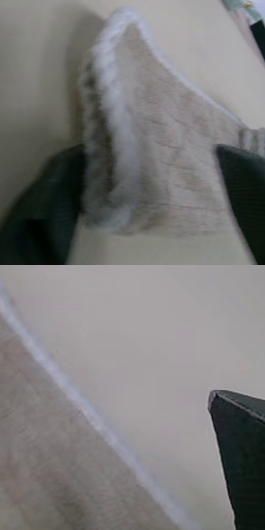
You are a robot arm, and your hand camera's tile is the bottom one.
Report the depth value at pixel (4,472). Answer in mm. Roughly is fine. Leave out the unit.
177
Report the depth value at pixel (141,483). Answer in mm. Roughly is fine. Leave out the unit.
190
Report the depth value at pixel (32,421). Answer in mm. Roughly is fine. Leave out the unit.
201
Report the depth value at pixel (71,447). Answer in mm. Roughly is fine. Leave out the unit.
195
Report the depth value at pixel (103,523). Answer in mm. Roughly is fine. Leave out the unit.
172
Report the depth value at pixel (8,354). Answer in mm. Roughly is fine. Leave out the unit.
228
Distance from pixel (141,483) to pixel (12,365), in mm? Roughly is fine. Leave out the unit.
83
